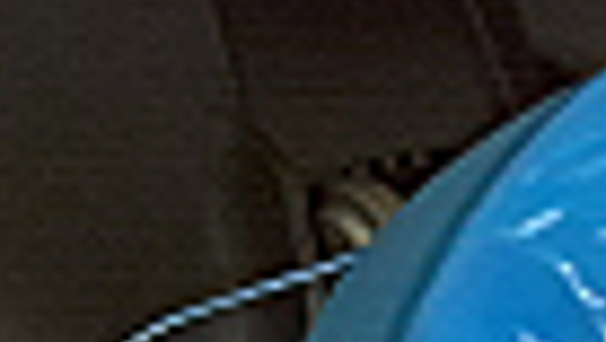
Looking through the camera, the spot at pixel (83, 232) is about 39 centimetres away.
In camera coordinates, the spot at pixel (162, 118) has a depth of 41 centimetres.
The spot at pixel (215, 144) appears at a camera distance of 42 centimetres.
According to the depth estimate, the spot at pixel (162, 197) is 40 centimetres from the camera.
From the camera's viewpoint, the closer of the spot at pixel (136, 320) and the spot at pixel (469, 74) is the spot at pixel (136, 320).
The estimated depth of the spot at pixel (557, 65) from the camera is 53 centimetres.
